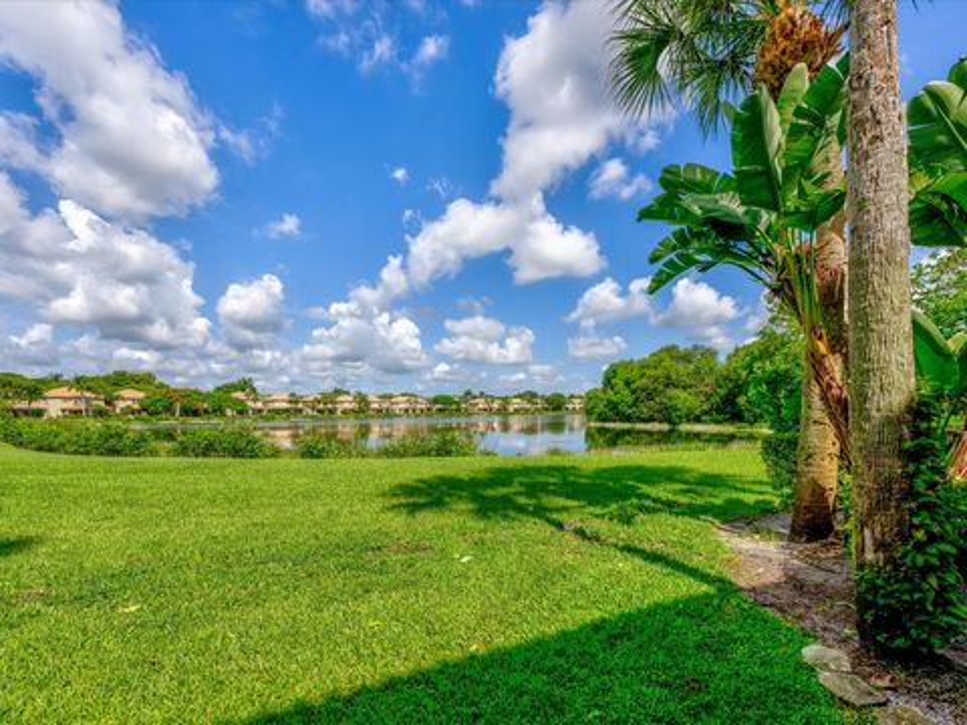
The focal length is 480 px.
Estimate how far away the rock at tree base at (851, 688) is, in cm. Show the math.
Edges: (817, 672), (887, 701)
Actual span: about 41.2 cm
Span in pixels = sqrt((887 - 817)^2 + (701 - 672)^2) = 76 px
Distance = focal length * actual span / span in pixels = 480 * 41.2 / 76 = 260.2 cm
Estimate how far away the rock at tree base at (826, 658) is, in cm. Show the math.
Edges: (801, 655), (851, 660)
Actual span: about 31.0 cm
Span in pixels = sqrt((851 - 801)^2 + (660 - 655)^2) = 50 px
Distance = focal length * actual span / span in pixels = 480 * 31.0 / 50 = 297.6 cm
